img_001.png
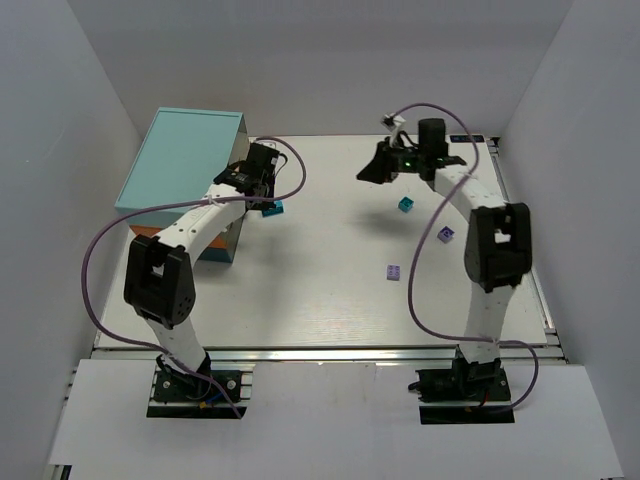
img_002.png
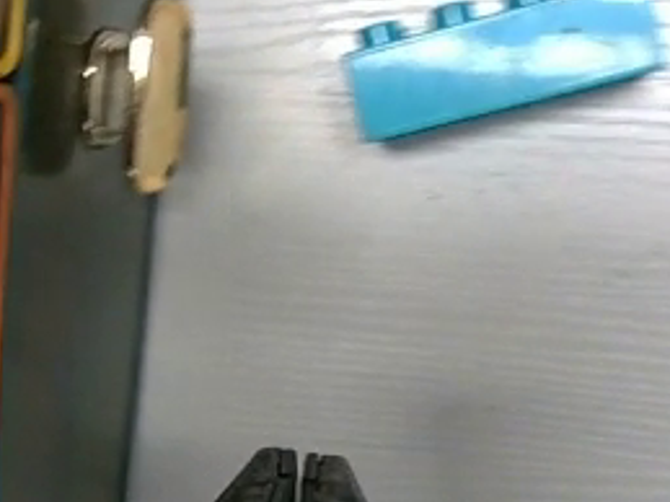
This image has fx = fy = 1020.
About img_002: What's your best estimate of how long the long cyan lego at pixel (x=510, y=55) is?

6.4 centimeters.

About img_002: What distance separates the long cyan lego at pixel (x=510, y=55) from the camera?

20.8 centimeters.

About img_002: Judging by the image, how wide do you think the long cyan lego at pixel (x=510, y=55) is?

2.1 centimeters.

